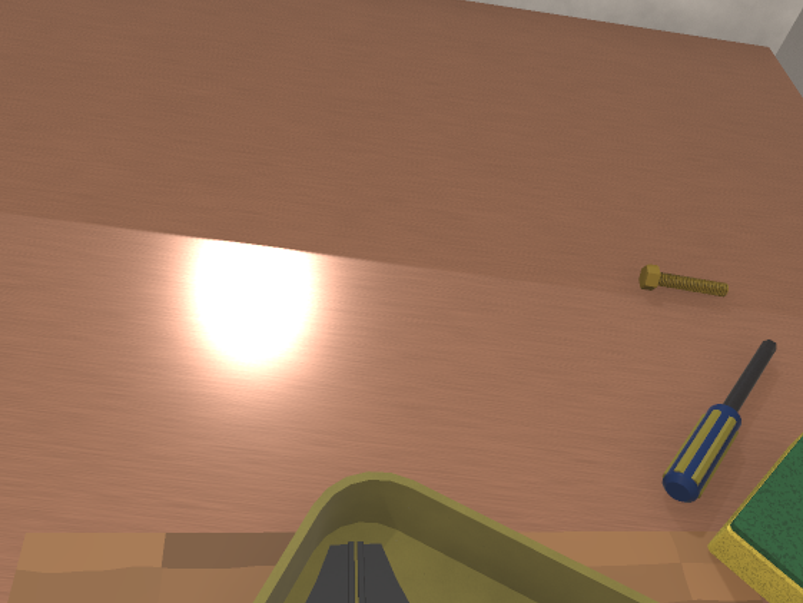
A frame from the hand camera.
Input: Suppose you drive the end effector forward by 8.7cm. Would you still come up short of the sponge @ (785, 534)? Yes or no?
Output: Yes
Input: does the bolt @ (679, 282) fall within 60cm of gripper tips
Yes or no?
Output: Yes
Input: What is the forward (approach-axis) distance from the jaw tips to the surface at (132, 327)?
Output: Approx. 27.5cm
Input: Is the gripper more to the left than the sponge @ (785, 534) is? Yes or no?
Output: Yes
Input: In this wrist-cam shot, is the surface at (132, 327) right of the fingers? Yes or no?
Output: No
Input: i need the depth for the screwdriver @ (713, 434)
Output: Approx. 40.2cm
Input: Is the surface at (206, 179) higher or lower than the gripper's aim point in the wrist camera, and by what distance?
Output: 4.6cm up
